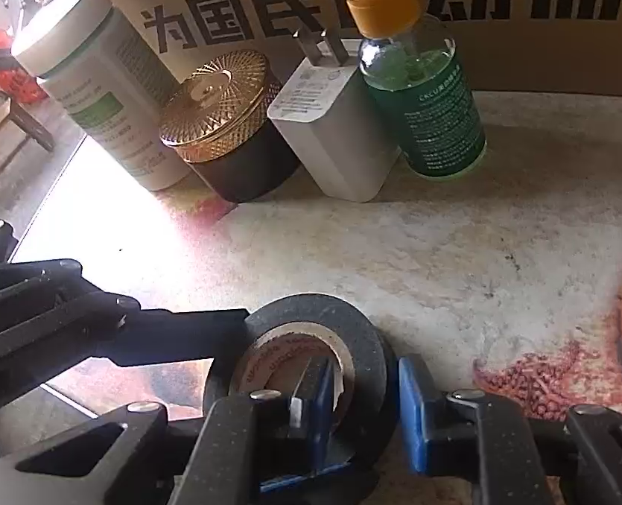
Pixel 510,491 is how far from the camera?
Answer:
2.5 in
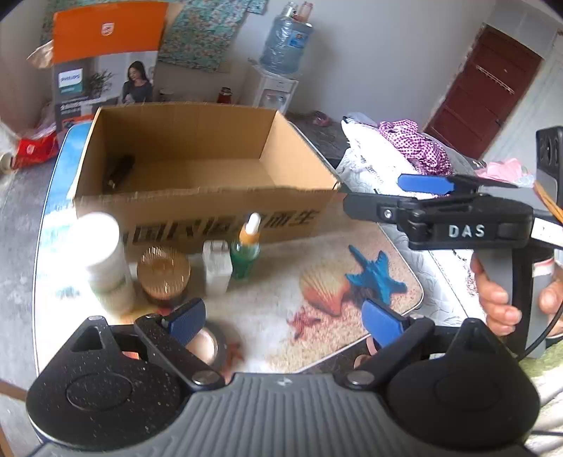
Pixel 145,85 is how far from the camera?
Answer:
32.7 in
